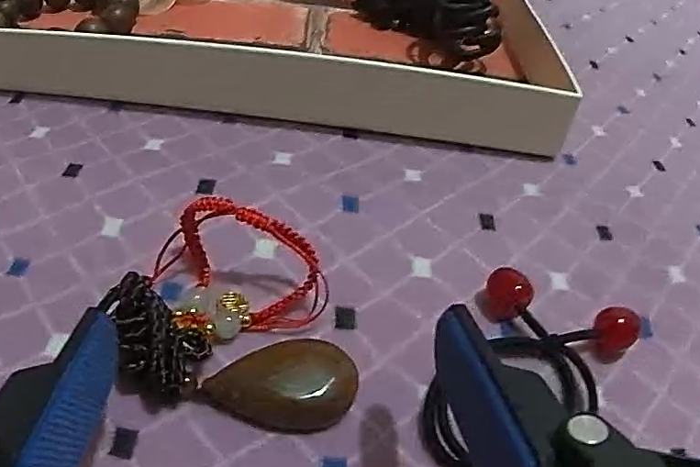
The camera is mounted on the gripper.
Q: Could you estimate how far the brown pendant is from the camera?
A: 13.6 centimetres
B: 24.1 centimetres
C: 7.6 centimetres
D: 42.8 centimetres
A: A: 13.6 centimetres
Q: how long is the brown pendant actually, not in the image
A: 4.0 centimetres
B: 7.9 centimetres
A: A: 4.0 centimetres
